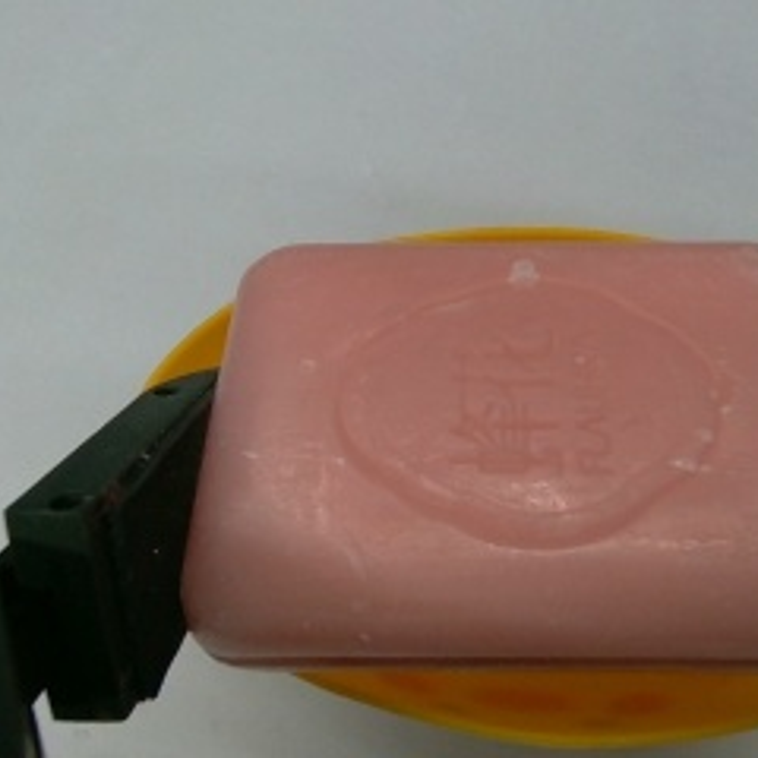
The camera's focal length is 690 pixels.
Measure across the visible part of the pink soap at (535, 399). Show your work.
Physical span ≈ 4.8 cm
Edges: (535, 244), (535, 661)
Apparent span = 661 - 244 = 417 px
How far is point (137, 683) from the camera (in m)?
0.069
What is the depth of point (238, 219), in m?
0.188
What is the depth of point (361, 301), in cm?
8.3
